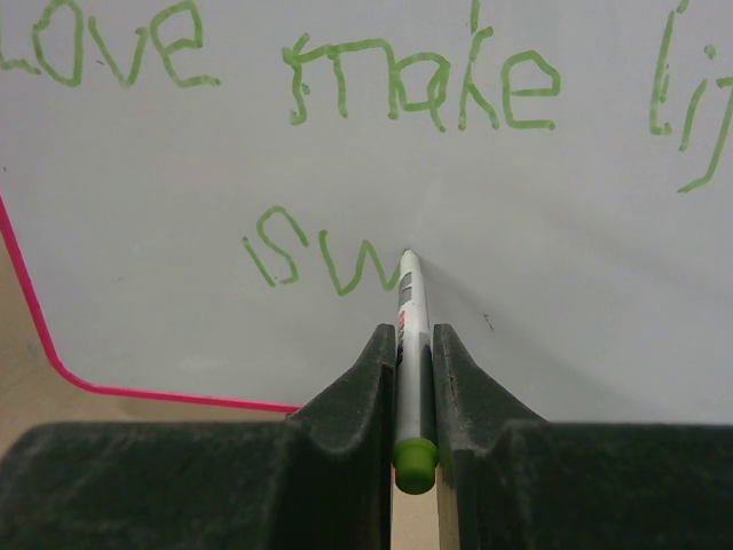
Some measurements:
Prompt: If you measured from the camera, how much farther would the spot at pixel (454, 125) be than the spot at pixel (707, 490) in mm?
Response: 164

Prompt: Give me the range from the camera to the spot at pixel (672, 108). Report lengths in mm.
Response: 174

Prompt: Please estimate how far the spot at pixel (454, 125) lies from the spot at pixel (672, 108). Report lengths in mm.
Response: 82

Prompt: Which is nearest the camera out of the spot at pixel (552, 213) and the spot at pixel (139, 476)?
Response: spot at pixel (139, 476)

